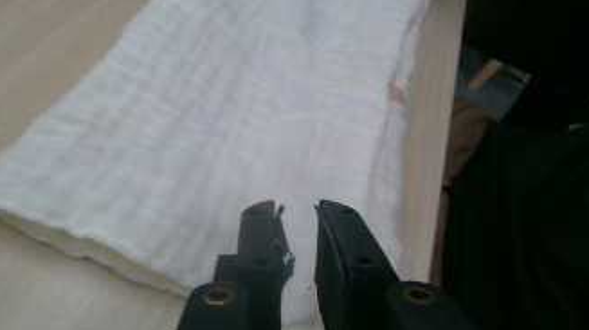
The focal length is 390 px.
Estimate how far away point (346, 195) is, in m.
0.17
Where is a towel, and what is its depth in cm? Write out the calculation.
Position in the image: (235, 110)
Edge pixels: (31, 124), (400, 161)
Apparent size = √((400 - 31)² + (161 - 124)²) = 371 px
Actual size ≈ 16.0 cm
Depth = focal length · actual size / apparent size = 390 · 16.0 / 371 = 16.8 cm
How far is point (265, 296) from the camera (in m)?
0.08
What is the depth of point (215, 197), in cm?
15.2
